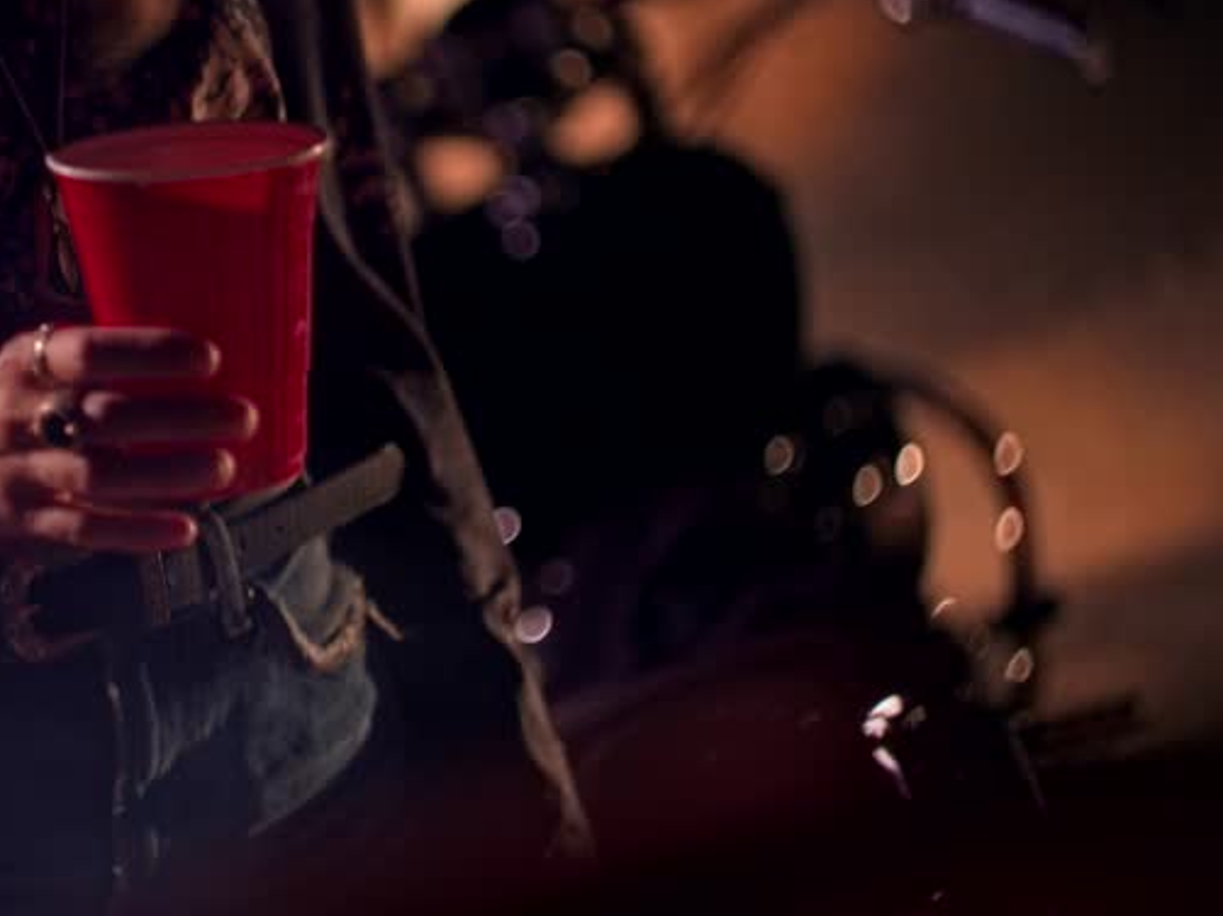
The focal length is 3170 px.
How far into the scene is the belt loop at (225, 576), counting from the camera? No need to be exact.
It's about 119 centimeters away.
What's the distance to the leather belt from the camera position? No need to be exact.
Approximately 118 centimeters.
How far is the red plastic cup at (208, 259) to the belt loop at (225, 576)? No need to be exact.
Approximately 22 centimeters.
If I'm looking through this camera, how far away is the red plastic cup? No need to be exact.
Approximately 100 centimeters.
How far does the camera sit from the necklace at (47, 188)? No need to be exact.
Its depth is about 117 centimeters.
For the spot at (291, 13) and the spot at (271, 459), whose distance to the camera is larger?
The spot at (291, 13) is deeper.
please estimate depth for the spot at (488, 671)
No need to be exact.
Maybe 133 centimeters.
